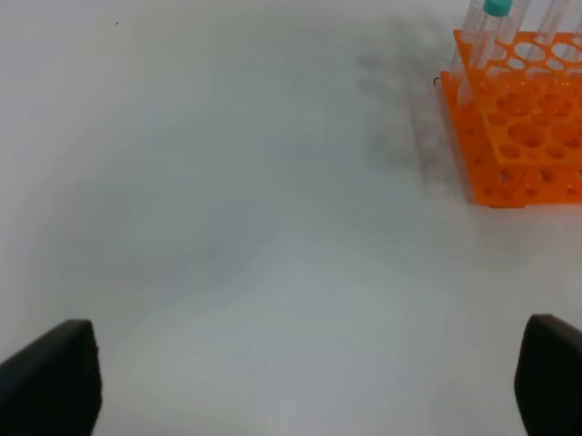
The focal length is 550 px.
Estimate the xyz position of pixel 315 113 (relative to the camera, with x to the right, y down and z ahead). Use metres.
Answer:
(0.024, -0.099, 0.539)

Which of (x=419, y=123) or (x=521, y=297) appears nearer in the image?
(x=521, y=297)

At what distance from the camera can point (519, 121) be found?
1.488 feet

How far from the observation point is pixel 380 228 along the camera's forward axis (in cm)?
45.1

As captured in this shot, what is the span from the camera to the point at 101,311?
0.40m

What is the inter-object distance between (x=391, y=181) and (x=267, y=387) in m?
0.21

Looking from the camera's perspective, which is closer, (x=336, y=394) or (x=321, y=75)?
(x=336, y=394)

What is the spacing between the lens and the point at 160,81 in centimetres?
56.6

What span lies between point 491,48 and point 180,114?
288mm

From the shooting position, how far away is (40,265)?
1.398 ft

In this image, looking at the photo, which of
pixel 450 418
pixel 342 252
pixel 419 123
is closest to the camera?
pixel 450 418

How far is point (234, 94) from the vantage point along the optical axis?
555mm

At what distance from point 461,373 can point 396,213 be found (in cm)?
14.2

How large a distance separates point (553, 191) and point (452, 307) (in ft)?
0.46

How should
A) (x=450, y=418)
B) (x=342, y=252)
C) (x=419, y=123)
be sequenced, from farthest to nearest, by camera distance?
(x=419, y=123), (x=342, y=252), (x=450, y=418)

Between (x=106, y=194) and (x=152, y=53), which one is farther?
(x=152, y=53)

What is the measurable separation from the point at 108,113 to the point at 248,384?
30.6 cm

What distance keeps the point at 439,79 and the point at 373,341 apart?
0.31m

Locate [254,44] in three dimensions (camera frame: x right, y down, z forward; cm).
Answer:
(-4.0, -18.8, 61.0)

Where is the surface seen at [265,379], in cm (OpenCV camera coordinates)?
(-1.7, 11.0, 37.0)

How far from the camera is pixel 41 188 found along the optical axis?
1.556ft

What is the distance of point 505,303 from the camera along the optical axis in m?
0.41

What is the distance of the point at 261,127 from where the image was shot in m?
0.53
